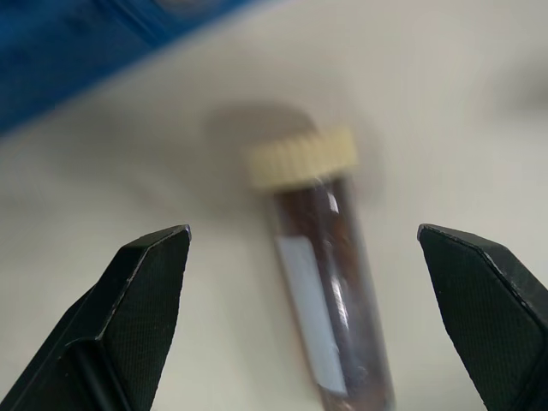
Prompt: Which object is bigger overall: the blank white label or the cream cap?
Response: The blank white label.

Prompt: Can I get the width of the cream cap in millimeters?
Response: Around 17 millimeters across.

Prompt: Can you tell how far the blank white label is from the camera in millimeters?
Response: 113 millimeters from the camera.

